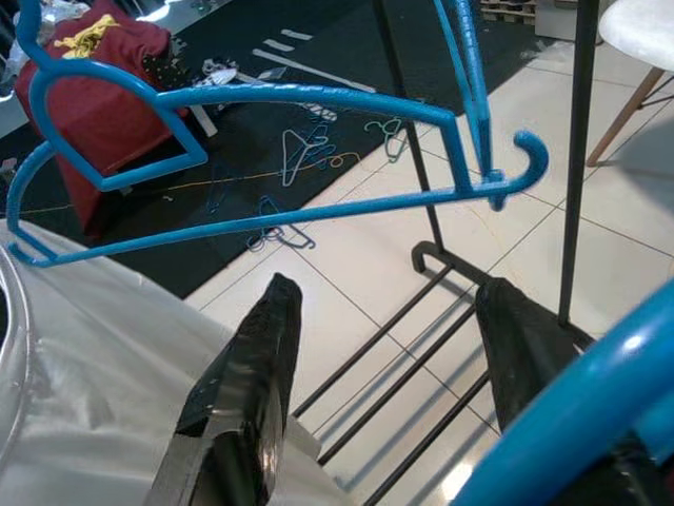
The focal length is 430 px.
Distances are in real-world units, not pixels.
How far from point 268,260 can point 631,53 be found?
95.2 cm

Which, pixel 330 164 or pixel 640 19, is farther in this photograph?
pixel 330 164

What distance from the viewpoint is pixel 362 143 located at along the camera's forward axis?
142.1 cm

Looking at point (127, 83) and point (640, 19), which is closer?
point (127, 83)

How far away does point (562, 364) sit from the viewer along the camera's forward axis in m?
0.073

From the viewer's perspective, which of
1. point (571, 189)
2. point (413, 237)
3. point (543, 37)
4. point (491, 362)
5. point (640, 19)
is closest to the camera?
point (491, 362)

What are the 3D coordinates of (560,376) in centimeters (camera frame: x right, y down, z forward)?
(3.2, 1.8, 6.1)

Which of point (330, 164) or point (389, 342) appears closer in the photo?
point (389, 342)

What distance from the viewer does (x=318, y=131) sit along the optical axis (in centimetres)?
154.3

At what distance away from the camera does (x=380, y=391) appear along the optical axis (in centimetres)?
88.9

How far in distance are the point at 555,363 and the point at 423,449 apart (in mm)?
684

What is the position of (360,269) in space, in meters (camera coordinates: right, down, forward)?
(0.052, 0.046, 1.107)

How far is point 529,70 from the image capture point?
4.697 feet

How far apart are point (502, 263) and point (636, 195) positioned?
361 millimetres

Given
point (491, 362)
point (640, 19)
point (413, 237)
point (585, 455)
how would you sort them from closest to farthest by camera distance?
1. point (585, 455)
2. point (491, 362)
3. point (640, 19)
4. point (413, 237)

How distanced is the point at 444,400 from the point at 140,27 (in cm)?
159.0

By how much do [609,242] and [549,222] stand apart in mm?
133

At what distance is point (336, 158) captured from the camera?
1414mm

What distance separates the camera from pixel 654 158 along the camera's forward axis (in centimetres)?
105.7

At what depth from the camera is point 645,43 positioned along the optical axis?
0.772 m

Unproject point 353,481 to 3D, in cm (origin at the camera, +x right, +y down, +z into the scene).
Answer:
(2.4, 43.0, 79.7)

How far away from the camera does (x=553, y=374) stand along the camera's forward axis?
0.072 m

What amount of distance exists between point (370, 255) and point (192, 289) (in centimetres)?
52.5
